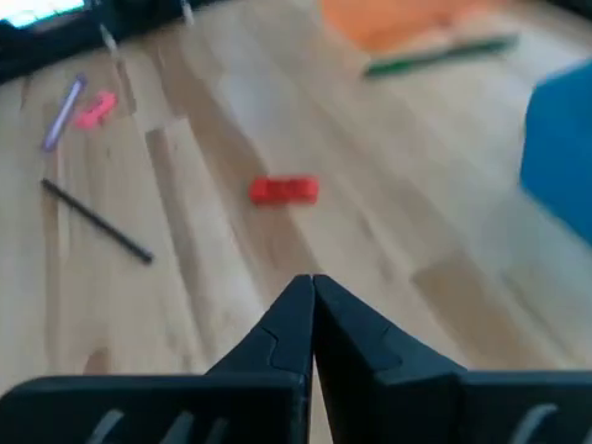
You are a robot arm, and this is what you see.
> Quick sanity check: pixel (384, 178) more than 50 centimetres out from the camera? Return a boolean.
False
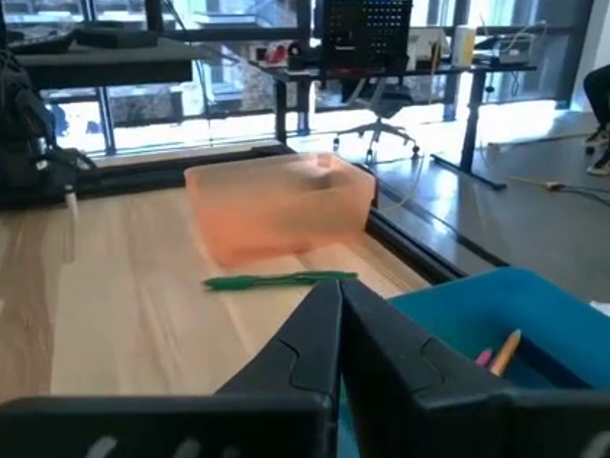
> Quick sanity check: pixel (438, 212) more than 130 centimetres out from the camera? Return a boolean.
True
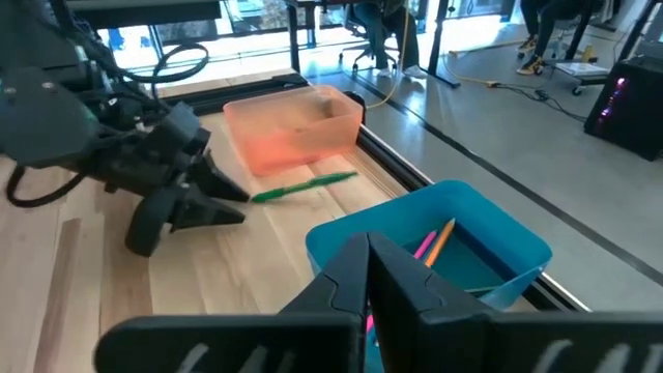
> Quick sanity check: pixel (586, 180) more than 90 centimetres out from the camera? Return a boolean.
True
